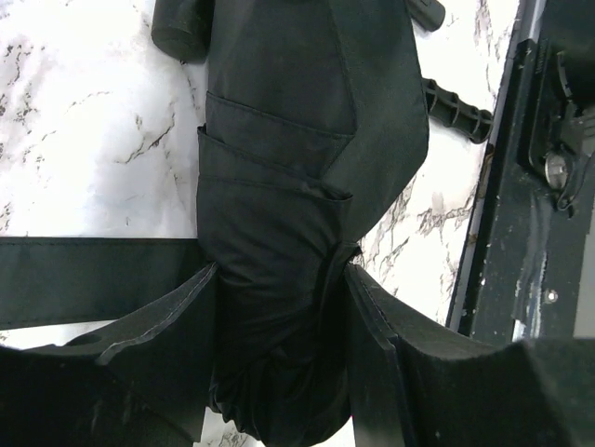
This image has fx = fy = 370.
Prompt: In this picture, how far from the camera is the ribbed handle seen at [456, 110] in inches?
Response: 8.4

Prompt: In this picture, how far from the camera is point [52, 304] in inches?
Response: 4.7

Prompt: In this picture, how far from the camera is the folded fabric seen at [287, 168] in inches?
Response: 4.3

